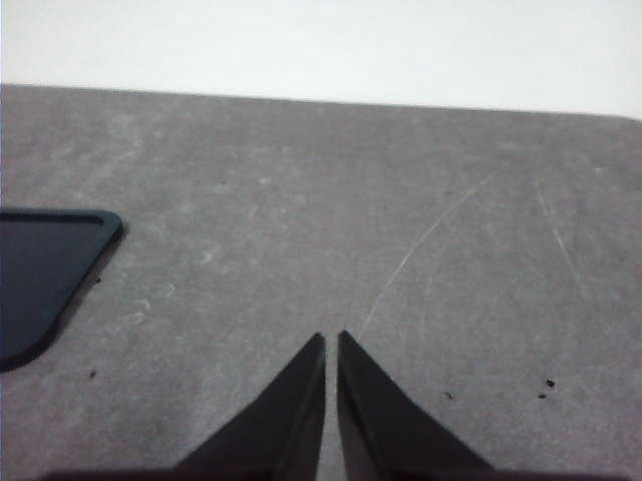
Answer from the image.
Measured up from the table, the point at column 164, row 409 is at 0.0 centimetres.
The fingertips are 11.6 centimetres off the table.
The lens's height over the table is 20.9 centimetres.
